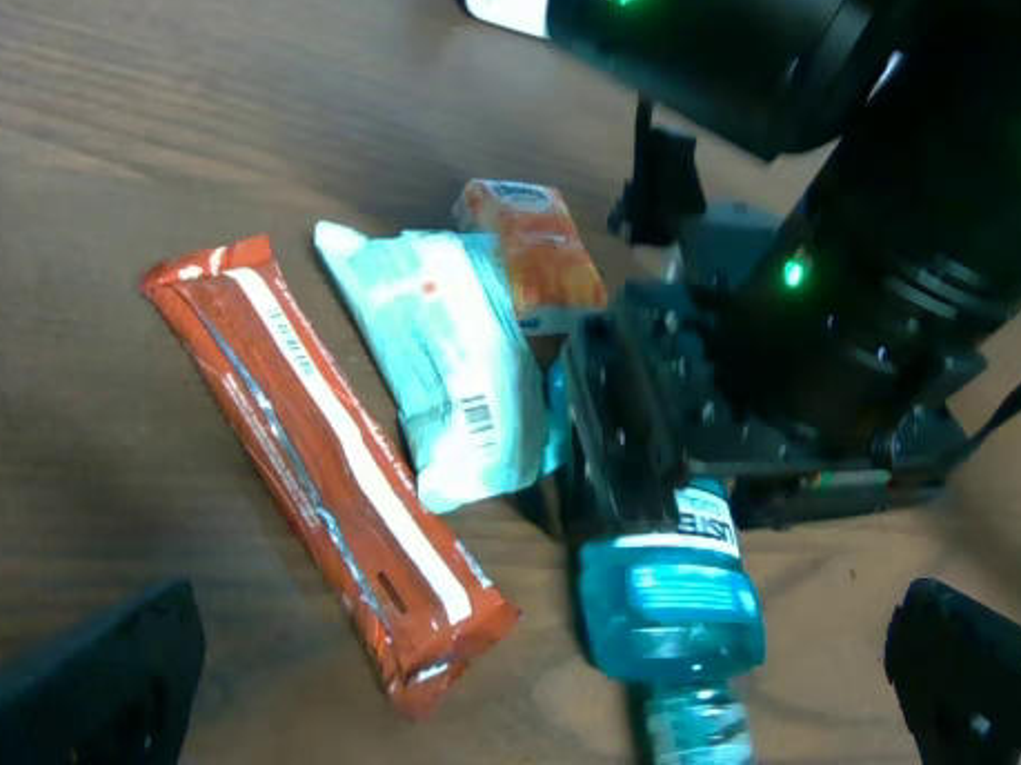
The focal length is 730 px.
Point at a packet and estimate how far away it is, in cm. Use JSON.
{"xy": [430, 610], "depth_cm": 23.0}
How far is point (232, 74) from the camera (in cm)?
34.4
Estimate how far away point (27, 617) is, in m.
0.191
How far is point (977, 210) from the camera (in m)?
0.137
